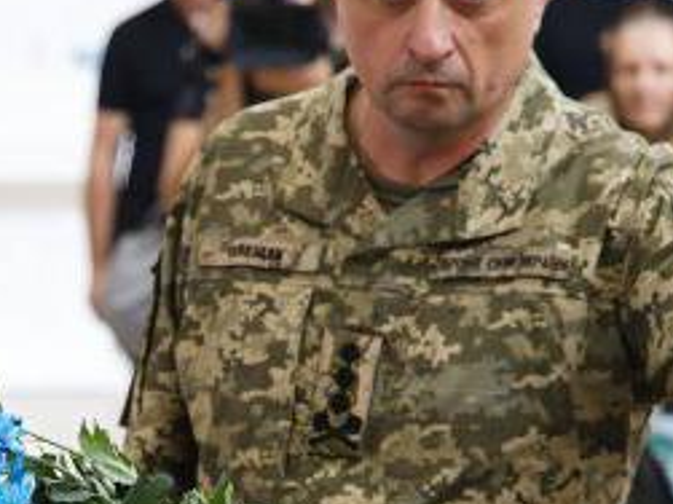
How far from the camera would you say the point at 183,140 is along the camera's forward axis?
21.4 ft

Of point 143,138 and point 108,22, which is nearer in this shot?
point 143,138

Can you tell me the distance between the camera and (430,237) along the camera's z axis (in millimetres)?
2948

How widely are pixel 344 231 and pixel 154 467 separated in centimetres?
34

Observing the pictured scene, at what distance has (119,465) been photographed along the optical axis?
255cm

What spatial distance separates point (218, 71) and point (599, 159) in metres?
3.58

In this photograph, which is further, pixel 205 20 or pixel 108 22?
pixel 108 22

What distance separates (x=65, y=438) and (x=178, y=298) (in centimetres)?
666

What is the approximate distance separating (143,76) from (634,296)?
168 inches

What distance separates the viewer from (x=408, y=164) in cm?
299

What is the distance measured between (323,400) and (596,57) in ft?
13.2

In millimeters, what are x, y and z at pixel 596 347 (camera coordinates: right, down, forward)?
(251, 92, 2902)

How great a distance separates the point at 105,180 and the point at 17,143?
3889 mm

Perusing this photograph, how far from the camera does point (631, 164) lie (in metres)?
2.92

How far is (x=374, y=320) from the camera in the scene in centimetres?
297

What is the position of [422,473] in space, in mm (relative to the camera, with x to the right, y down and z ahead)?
(84, 216, 2928)

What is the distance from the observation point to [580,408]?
9.60ft

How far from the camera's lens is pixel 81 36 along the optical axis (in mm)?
11117

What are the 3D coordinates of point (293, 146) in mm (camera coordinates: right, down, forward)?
(-44, -109, 3072)

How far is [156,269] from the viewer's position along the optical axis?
317 centimetres

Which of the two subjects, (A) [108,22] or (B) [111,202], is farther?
(A) [108,22]
